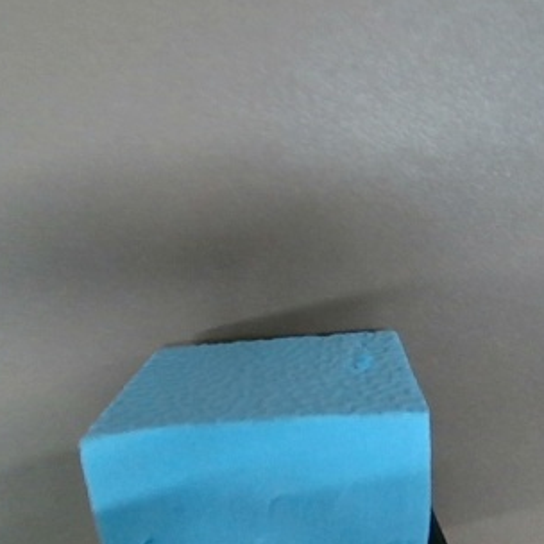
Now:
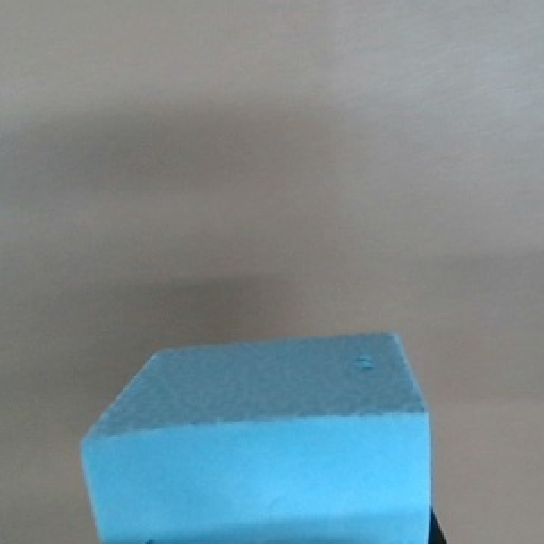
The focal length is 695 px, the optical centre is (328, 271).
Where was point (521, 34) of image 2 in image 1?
out of view
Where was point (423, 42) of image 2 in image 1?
out of view
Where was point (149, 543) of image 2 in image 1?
moved
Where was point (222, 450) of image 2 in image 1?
moved
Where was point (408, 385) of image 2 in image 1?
moved
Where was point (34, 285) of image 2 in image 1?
out of view
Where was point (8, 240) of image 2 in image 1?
out of view
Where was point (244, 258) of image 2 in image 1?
out of view
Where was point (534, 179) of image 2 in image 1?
out of view
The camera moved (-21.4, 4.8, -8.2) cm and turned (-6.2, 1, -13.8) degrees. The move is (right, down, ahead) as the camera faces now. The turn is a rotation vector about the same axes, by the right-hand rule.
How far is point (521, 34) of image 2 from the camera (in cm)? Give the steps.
Same point in image 1: out of view, so can't triangulate
Estimated depth ≈ 25.8 cm
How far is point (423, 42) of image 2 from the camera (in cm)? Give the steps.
Same point in image 1: out of view, so can't triangulate
Estimated depth ≈ 25.9 cm
